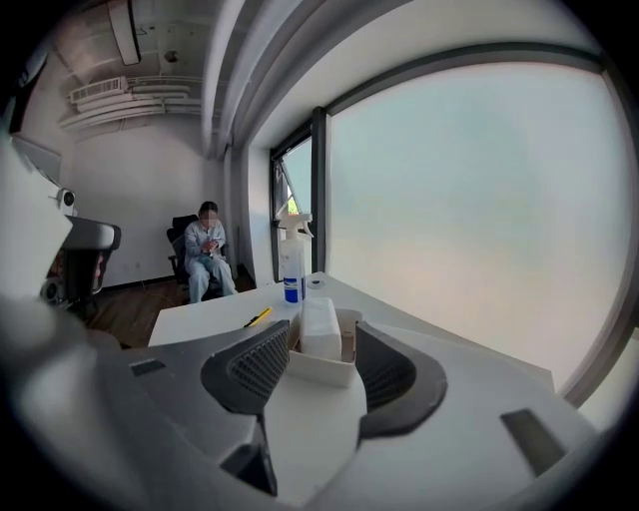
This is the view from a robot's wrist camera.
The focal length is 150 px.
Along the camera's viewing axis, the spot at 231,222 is 82.0 inches out.
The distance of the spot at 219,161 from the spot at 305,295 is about 105.9 inches.
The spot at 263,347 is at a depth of 2.9 inches.
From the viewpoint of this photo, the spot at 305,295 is 16.6 inches away.
